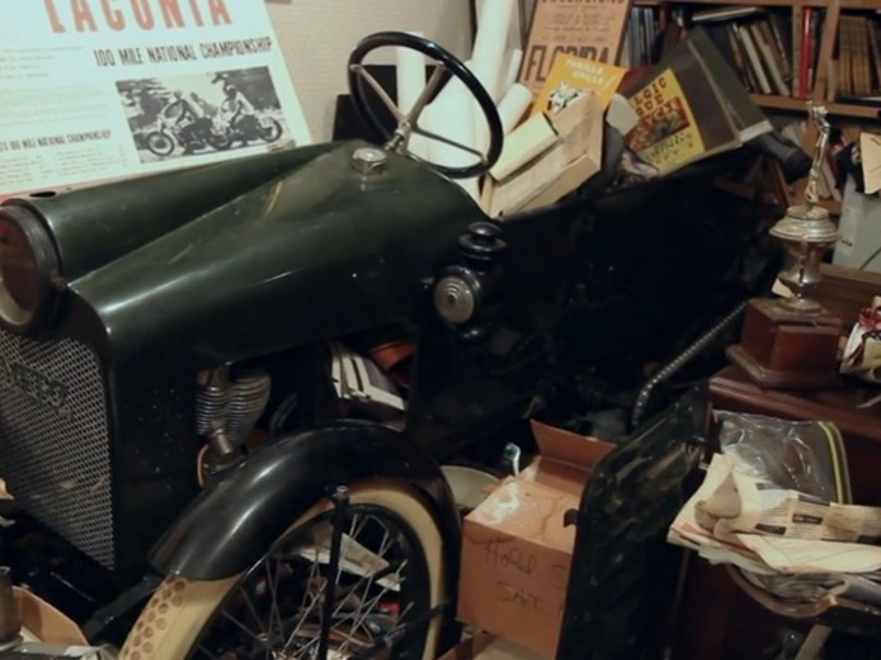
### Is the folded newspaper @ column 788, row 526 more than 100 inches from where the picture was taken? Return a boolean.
false

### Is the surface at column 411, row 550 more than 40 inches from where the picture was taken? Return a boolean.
true

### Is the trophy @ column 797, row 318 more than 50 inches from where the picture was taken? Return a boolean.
true

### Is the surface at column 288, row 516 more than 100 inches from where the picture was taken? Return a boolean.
false

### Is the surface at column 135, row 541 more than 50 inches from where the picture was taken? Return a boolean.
true

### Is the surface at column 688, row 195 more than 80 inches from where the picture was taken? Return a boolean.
true

